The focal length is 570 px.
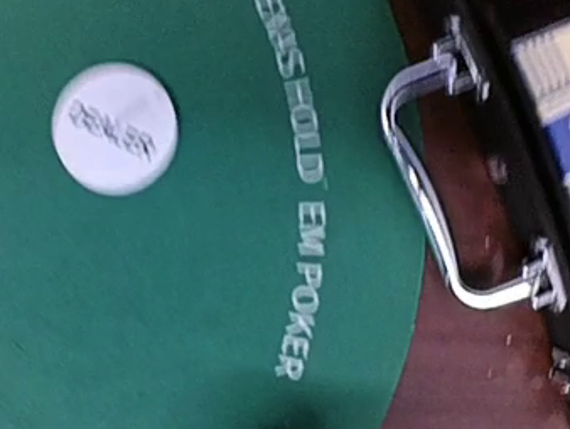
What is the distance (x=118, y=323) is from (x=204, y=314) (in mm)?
34

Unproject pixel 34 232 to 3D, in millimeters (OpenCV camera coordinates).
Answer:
(-97, 5, 208)

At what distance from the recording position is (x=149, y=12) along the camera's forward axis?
212mm

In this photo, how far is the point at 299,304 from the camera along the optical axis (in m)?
0.227

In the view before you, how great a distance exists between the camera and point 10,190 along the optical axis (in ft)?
0.674

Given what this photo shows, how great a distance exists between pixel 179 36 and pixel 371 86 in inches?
3.10

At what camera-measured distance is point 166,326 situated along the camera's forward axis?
218mm

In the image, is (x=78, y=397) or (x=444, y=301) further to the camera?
(x=444, y=301)

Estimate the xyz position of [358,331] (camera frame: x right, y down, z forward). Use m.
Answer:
(0.030, 0.048, 0.232)

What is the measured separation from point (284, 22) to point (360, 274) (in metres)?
0.106

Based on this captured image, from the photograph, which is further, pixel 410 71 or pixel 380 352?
pixel 380 352

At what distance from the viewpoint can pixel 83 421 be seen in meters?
0.214

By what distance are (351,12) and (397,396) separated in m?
0.164

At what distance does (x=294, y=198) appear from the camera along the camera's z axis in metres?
0.225

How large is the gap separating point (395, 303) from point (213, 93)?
112 millimetres

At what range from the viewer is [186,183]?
217 millimetres

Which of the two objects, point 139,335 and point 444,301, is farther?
point 444,301

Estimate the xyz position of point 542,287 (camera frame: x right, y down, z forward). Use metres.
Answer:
(0.107, 0.029, 0.221)

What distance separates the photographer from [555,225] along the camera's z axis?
0.214 meters

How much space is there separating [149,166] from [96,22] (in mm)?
61

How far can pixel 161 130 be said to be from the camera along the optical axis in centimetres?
21.3
